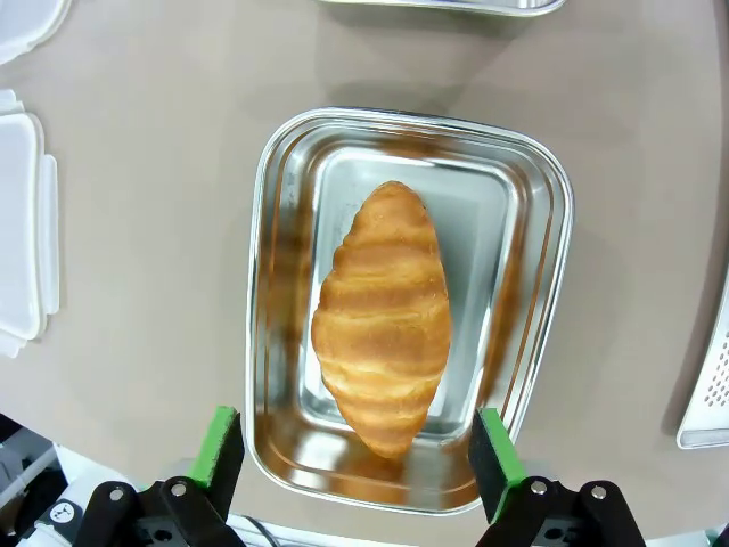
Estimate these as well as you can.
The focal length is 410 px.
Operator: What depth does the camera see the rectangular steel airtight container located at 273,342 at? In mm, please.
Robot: 200 mm.
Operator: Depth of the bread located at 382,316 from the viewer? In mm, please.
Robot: 183 mm.
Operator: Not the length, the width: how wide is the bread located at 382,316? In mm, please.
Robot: 64 mm.
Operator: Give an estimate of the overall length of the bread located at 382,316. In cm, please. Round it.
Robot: 12 cm.
